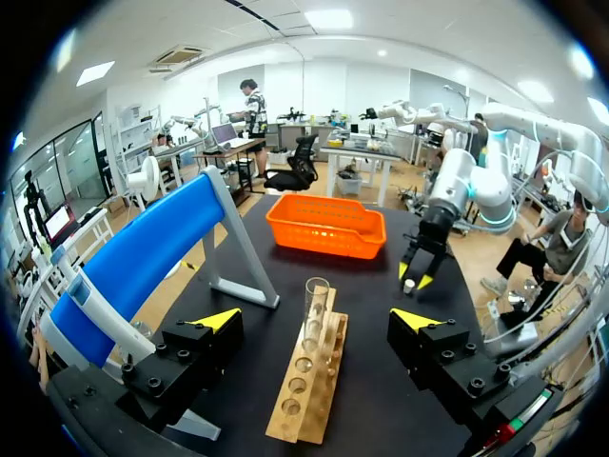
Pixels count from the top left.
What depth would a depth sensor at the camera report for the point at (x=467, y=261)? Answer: 158.7 cm
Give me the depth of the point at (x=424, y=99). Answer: 353.0 cm
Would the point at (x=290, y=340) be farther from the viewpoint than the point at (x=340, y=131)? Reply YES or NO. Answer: NO
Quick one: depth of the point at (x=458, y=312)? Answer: 35.2 cm
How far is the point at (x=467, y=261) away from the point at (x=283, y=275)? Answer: 196.9 cm
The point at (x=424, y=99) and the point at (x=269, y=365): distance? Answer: 560.3 cm
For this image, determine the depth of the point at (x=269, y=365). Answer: 28.4 cm
